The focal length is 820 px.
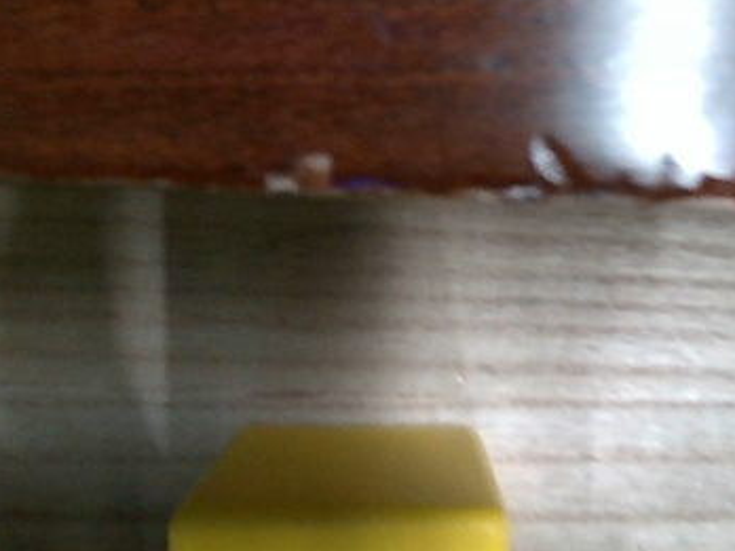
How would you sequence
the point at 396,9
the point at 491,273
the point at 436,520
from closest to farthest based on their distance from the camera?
1. the point at 396,9
2. the point at 436,520
3. the point at 491,273

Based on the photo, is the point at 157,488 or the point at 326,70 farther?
the point at 157,488

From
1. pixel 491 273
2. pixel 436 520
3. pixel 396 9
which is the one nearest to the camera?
pixel 396 9

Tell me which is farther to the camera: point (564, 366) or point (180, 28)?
point (564, 366)

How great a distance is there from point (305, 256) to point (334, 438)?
35 mm

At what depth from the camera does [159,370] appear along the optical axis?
0.537 feet

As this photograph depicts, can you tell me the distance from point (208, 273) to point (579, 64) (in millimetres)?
104

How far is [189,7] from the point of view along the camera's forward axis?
0.239ft

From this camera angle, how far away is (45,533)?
16.7cm

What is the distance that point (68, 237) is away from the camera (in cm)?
16.2

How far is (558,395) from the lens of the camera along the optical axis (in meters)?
0.16

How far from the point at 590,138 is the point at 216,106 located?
3.3 cm

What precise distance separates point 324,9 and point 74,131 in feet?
0.08

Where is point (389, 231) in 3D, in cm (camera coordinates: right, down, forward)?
(0.5, -0.8, 16.0)

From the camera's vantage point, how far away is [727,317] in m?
0.16

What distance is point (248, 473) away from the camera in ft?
0.44

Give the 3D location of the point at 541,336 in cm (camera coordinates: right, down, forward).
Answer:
(3.5, 1.2, 16.1)

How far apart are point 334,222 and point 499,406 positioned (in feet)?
0.16

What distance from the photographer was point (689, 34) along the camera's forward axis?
71 millimetres

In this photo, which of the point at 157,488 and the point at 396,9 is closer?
the point at 396,9

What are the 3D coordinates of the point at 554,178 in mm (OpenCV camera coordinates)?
(17, -9, 72)

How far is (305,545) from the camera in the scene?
0.379 feet
